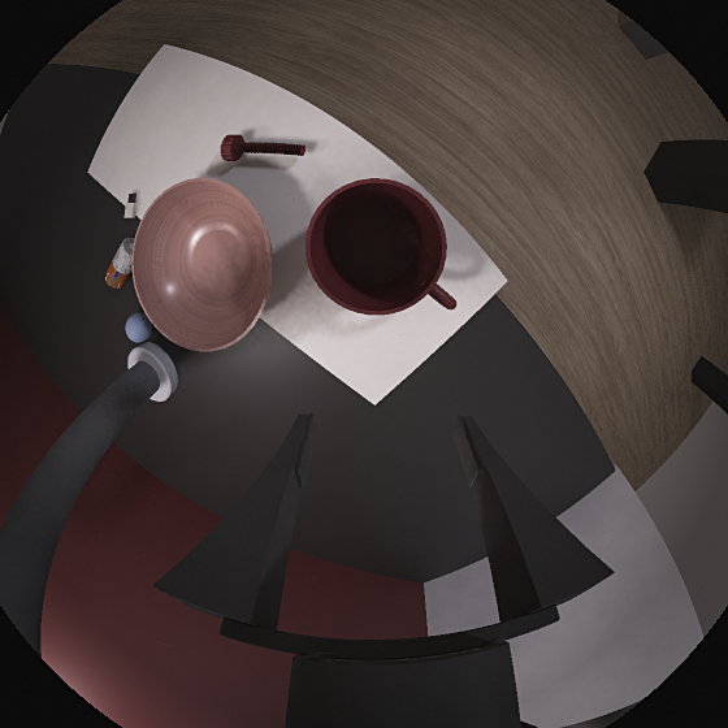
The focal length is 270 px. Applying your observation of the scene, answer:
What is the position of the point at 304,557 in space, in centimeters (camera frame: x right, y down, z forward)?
(-15.2, 49.5, 56.4)

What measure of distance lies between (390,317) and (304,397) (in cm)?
14.6

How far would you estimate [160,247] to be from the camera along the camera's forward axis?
217mm

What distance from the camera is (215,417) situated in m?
0.358

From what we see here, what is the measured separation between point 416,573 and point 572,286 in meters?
1.374

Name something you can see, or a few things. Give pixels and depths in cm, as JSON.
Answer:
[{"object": "battery", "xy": [121, 265], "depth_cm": 22.0}, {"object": "ball", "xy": [138, 326], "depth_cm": 25.6}, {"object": "bolt", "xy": [237, 147], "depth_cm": 18.1}, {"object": "plug", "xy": [130, 207], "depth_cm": 20.4}, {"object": "bowl", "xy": [202, 264], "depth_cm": 25.0}, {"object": "mug", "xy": [377, 247], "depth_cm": 24.4}]

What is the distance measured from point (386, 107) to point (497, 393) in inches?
43.43

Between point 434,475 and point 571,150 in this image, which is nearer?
point 434,475

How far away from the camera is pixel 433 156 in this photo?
2.656ft

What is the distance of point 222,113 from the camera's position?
0.172 metres

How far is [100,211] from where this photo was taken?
20.7cm

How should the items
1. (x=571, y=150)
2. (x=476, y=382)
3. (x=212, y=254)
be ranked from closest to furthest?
1. (x=212, y=254)
2. (x=476, y=382)
3. (x=571, y=150)

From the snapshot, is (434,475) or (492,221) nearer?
(434,475)

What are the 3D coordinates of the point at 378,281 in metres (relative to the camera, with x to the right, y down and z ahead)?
(0.015, -0.081, 0.259)

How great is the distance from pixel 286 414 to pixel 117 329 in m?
0.304

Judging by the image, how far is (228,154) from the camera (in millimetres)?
179

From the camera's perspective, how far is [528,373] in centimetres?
31.0

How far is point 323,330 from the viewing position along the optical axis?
29.0 cm
